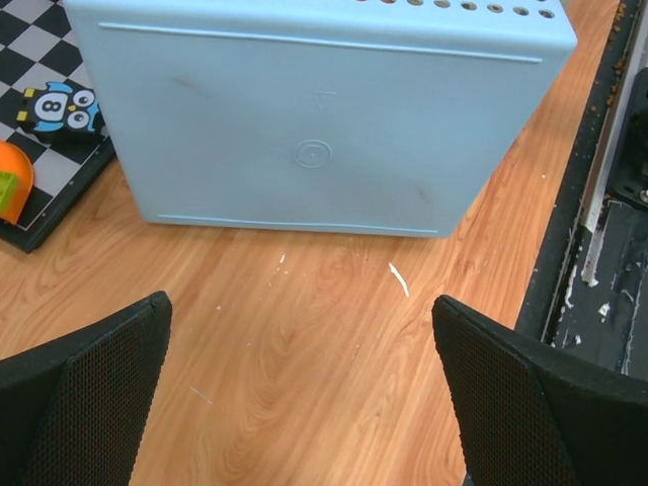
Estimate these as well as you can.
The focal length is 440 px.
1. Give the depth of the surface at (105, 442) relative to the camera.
0.099 m.
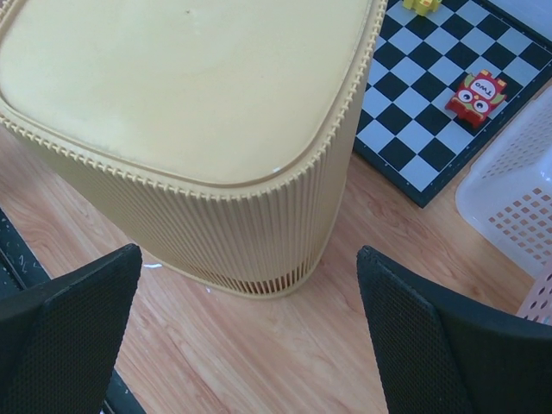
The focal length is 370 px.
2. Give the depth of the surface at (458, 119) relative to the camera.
0.489 m.
